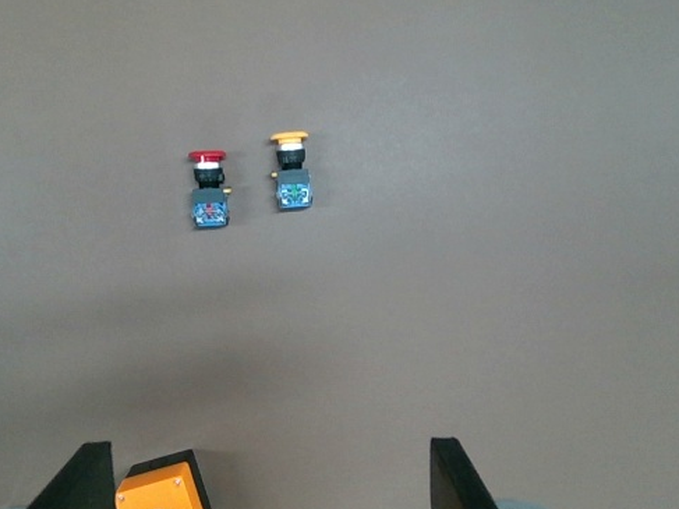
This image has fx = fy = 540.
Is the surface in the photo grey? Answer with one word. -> Yes
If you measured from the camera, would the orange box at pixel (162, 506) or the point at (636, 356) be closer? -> orange box at pixel (162, 506)
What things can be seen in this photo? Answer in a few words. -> Two push-button switches, black gripper fingers, an orange block-like part
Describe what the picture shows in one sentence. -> Two push-button switches, one with a red cap and one with a yellow cap, lie side by side on a plain grey surface, with black gripper fingers and an orange and black object at the bottom edge.
